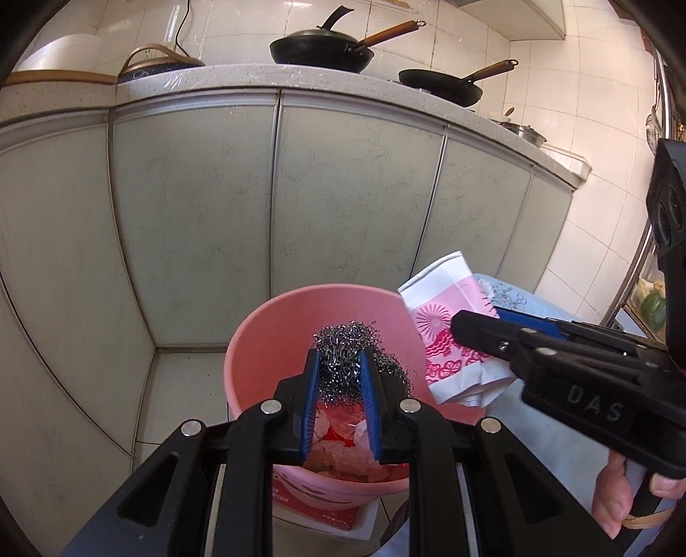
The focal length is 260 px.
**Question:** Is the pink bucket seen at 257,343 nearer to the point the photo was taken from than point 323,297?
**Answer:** Yes

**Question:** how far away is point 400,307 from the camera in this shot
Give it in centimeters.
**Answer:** Depth: 29.6 cm.

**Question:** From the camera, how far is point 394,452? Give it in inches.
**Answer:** The camera is 2.6 in from point 394,452.

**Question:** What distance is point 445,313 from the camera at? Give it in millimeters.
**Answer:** Maybe 146 mm.

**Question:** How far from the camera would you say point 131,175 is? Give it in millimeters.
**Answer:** About 392 mm from the camera.

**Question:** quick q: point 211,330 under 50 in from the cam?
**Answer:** Yes

